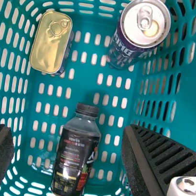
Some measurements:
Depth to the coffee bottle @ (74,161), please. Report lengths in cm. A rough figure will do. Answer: 30 cm.
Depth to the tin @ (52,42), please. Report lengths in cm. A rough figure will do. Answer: 31 cm.
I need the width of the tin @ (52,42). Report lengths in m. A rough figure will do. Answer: 0.06 m.
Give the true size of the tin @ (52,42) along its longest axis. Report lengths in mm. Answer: 101 mm.
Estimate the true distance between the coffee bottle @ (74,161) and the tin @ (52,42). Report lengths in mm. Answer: 198 mm.
